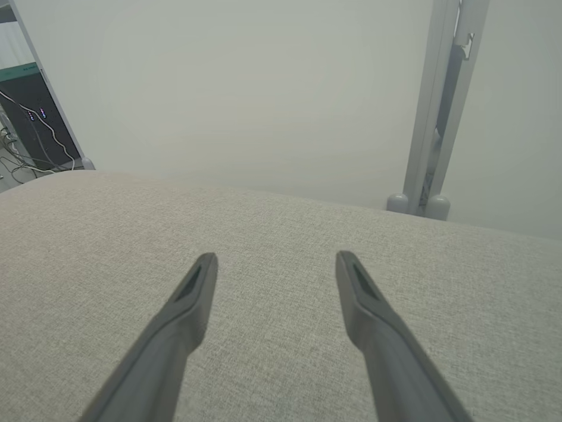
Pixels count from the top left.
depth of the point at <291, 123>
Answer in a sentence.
The point at <291, 123> appears at a camera distance of 23.8 inches.
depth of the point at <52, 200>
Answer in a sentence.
The point at <52, 200> appears at a camera distance of 15.7 inches.
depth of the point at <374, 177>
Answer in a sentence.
The point at <374, 177> appears at a camera distance of 23.3 inches.
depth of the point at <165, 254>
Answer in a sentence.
The point at <165, 254> appears at a camera distance of 10.2 inches.
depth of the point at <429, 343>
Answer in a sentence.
The point at <429, 343> appears at a camera distance of 6.6 inches.
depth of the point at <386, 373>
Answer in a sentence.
The point at <386, 373> appears at a camera distance of 2.6 inches.
